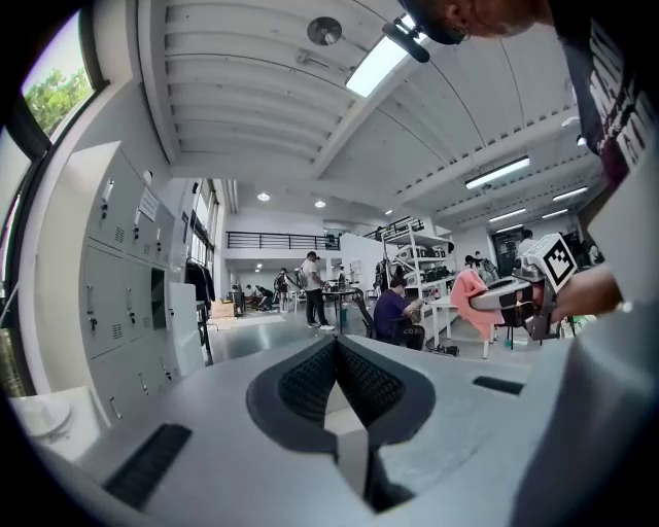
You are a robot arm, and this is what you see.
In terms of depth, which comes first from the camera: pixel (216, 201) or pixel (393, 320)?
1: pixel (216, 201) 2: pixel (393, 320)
2
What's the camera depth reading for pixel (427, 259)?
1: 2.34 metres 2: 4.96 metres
1
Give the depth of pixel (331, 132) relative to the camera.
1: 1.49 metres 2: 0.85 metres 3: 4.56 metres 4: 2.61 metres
1
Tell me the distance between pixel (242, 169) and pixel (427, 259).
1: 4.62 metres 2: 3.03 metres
2
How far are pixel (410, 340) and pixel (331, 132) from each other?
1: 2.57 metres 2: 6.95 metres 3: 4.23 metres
1
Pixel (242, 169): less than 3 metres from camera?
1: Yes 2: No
1
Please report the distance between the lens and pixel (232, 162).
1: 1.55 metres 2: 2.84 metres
1
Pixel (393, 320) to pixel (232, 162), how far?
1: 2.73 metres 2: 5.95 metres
1
